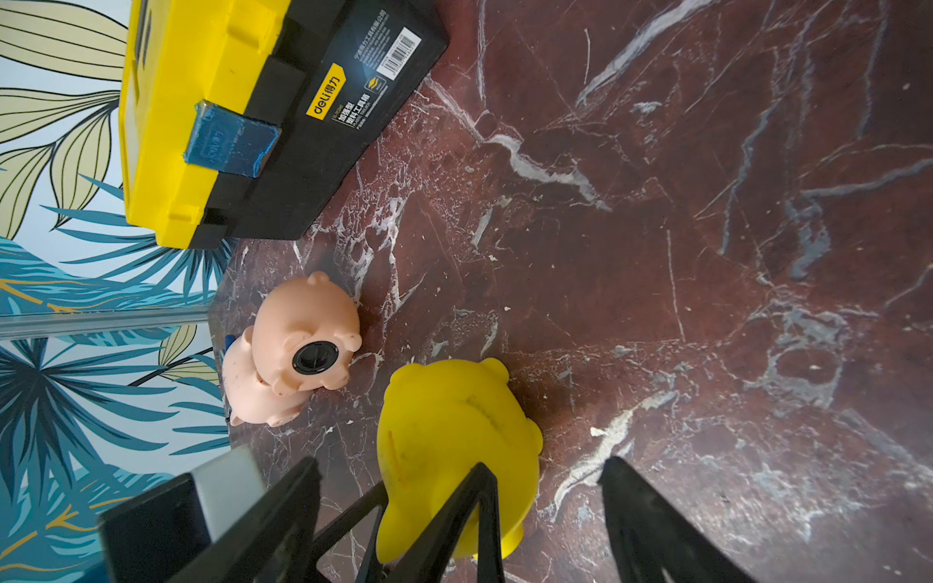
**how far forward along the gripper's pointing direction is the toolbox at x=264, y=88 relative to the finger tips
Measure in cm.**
22.2

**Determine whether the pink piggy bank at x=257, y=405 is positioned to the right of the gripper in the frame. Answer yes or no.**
No

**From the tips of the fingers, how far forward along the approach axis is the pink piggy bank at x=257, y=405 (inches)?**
8.8

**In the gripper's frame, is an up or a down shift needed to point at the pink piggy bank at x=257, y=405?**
down

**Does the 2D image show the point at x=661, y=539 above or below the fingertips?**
Below

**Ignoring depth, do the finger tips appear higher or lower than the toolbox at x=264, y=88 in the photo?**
Lower

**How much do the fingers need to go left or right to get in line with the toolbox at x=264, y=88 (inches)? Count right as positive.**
-5.9

